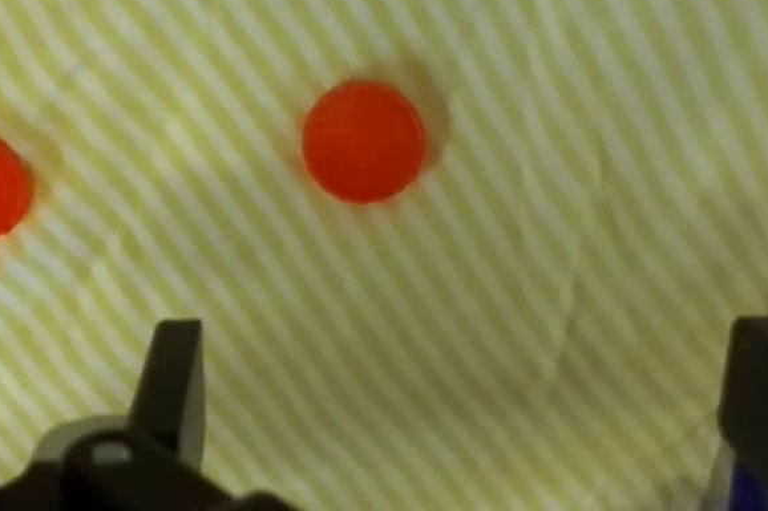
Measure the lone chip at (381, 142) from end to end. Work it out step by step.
Actual size ≈ 3.2 cm
Edges: (302, 142), (428, 142)
Size in the image = 428 − 302 = 126 px
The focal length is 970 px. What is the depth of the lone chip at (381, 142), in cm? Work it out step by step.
Depth = focal length × actual size / size in the image = 970 × 3.2 / 126 = 24.6 cm
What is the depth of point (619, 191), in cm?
25.5
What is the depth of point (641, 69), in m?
0.242
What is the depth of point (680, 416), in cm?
27.9
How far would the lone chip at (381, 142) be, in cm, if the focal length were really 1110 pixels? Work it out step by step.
Depth = focal length × actual size / size in the image = 1110 × 3.2 / 126 = 28.2 cm
